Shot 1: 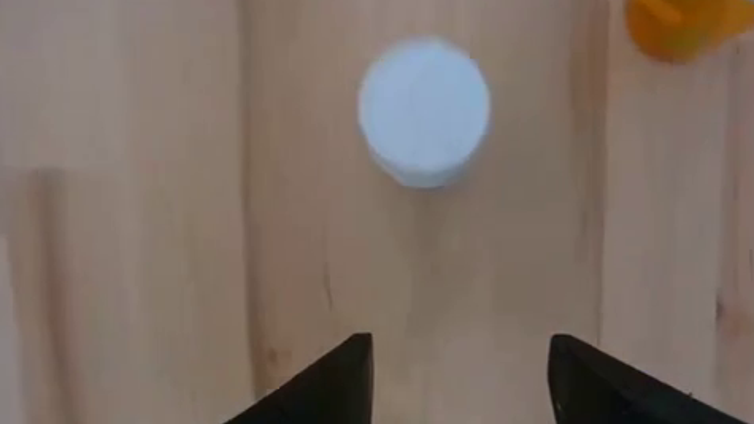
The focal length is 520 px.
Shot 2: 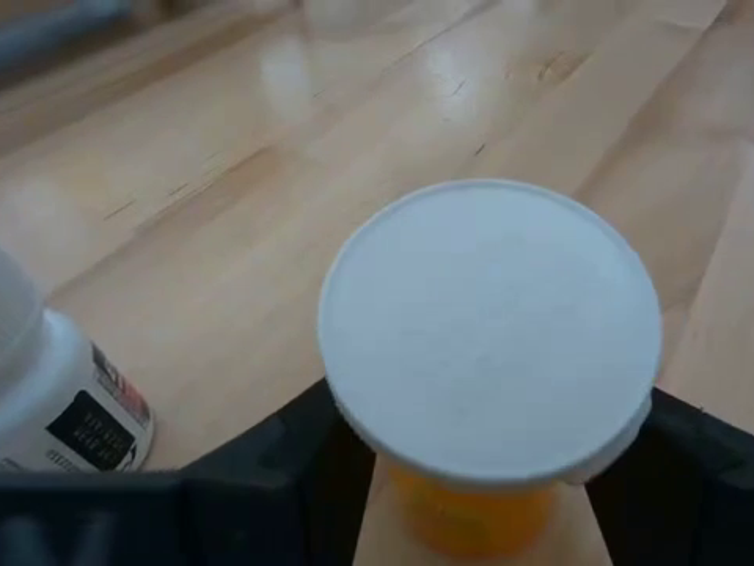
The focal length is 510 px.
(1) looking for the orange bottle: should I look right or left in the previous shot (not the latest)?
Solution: right
